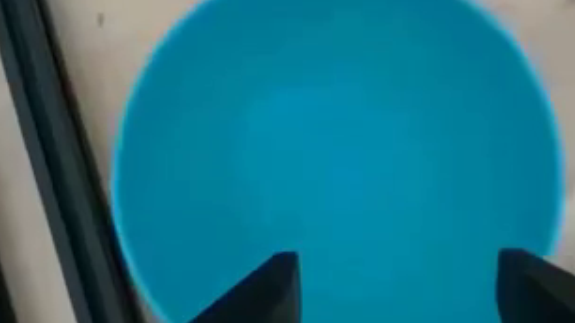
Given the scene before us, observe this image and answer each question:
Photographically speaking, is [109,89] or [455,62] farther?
[109,89]

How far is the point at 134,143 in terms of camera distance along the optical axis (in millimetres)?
207

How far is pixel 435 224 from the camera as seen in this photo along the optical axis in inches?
9.54

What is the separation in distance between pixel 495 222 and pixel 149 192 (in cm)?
12.3

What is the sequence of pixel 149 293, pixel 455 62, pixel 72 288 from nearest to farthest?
pixel 149 293 < pixel 455 62 < pixel 72 288

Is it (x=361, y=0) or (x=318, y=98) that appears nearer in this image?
(x=361, y=0)

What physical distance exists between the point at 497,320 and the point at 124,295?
0.152 metres

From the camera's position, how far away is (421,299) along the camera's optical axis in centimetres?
22.6

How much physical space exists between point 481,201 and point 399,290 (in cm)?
4.8

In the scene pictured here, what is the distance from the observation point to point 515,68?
20.2cm

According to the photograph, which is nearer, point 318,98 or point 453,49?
point 453,49

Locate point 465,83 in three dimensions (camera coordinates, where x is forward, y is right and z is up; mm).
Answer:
(223, 67, 29)

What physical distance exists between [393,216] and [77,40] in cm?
16.4

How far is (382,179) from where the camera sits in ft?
0.847

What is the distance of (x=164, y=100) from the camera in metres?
0.216

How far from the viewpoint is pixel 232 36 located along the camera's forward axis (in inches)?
8.80

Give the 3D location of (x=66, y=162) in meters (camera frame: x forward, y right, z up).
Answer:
(0.263, -0.092, 0.000)

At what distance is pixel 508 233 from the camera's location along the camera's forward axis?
209 mm

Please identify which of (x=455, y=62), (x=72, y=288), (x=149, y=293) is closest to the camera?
(x=149, y=293)

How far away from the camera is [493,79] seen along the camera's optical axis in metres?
0.211

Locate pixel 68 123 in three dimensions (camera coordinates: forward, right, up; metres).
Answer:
(0.268, -0.093, 0.016)

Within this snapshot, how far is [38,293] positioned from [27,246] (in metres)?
0.021

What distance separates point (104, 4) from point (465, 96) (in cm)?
17.0
